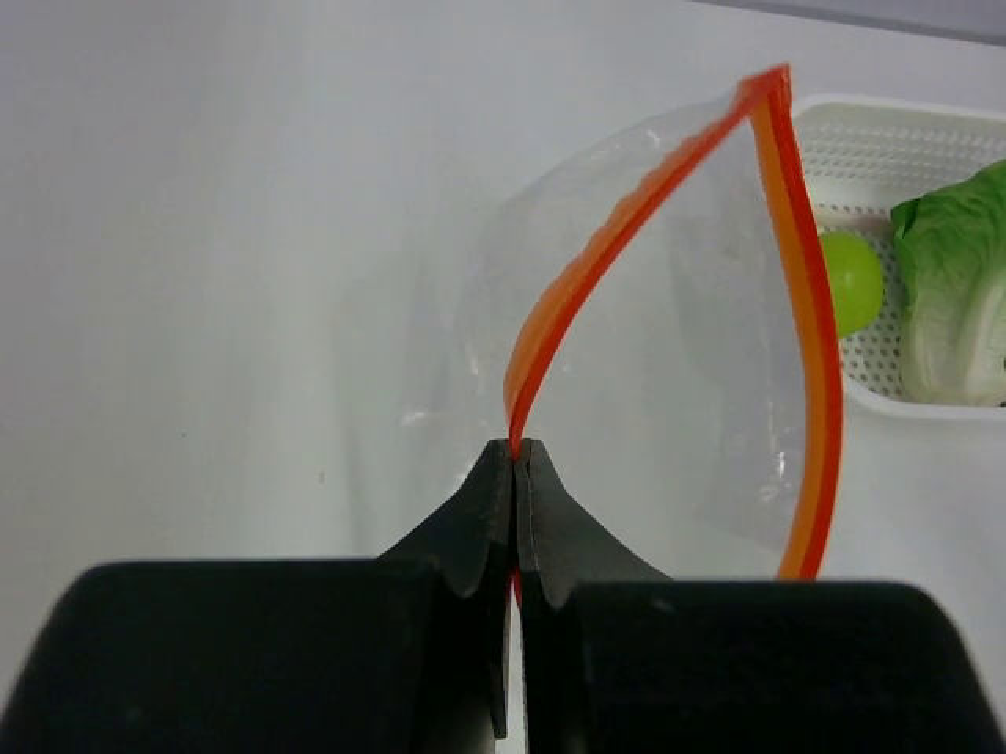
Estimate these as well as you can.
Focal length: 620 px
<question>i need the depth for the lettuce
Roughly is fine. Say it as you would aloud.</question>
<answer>Seventeen inches.</answer>
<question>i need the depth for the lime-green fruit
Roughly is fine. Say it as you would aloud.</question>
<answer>Sixteen inches.</answer>
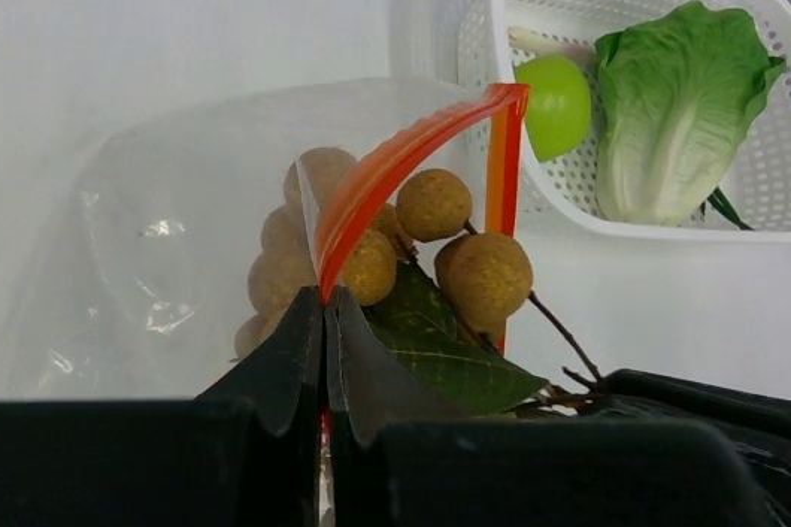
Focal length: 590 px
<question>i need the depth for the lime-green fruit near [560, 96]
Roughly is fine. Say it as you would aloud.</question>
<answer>Sixteen inches.</answer>
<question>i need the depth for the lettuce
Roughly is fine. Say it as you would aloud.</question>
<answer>Seventeen inches.</answer>
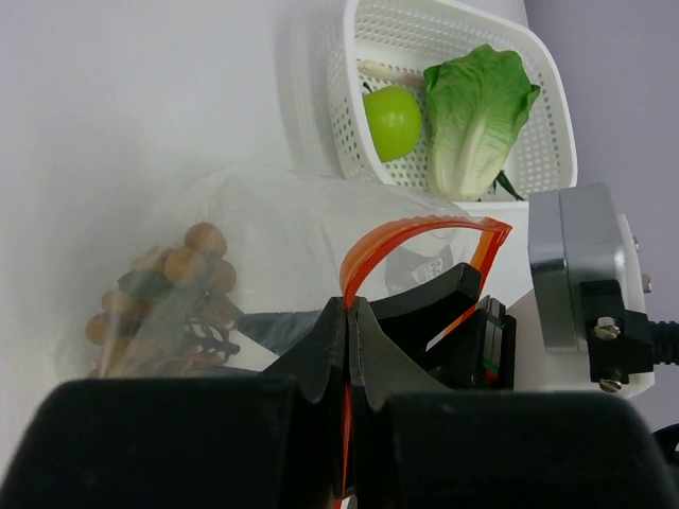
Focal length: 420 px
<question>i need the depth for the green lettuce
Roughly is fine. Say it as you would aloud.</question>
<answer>Eighteen inches.</answer>
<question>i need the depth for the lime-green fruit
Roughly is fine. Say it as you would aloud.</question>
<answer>Sixteen inches.</answer>
